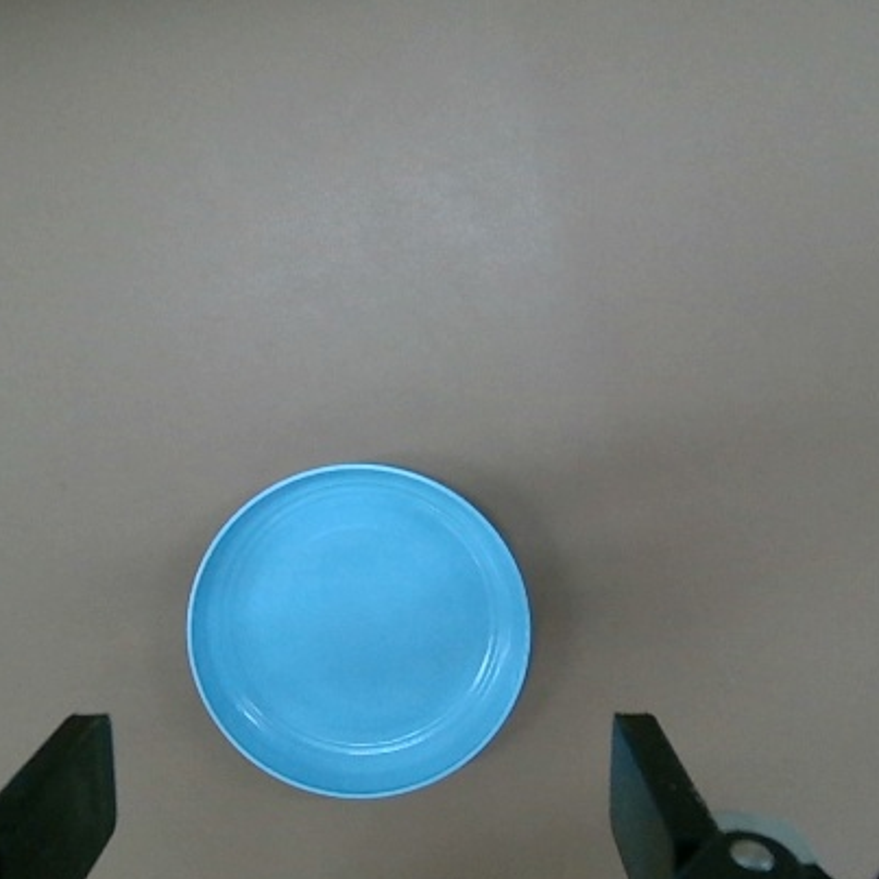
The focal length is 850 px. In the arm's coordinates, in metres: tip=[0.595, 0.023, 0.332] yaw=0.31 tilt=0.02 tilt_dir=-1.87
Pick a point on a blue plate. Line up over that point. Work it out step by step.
Blue plate: at (360, 603)
Spot straight below the gripper: (407, 457)
Gap right in the image ≈ -0.030 m
Gap up in the image ≈ -0.086 m
Image right, in the arm's axes = (cos(yaw), sin(yaw)) = (cos(0.31), sin(0.31)) = (0.952, 0.305)
Image up, in the arm's axes = (-sin(yaw), cos(yaw)) = (-0.305, 0.952)
Move = gap right · image right + gap up · image up = -0.030 · (0.952, 0.305) + (-0.086) · (-0.305, 0.952) = (-0.002, -0.091) m
Goal = tip + move = (0.595, 0.023) + (-0.002, -0.091) = (0.593, -0.068) m
Length of the move = √((-0.002)² + (-0.091)²) = 0.091 m
Lined up before moving (within 0.02 m)? 0.091 ≥ 0.02, so no
